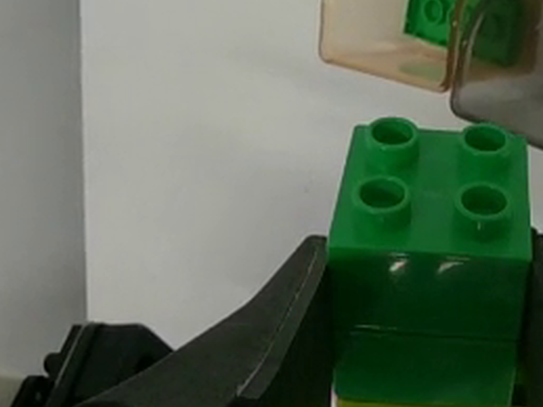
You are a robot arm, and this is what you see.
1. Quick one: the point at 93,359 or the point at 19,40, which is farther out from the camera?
point at 19,40
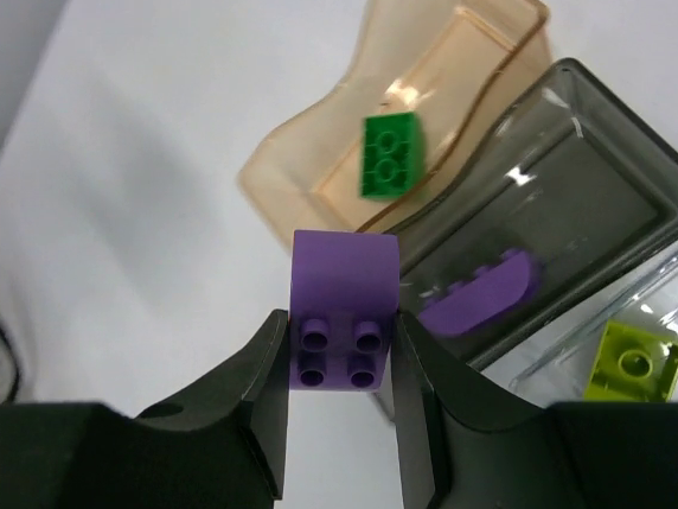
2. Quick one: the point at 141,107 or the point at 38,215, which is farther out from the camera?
point at 38,215
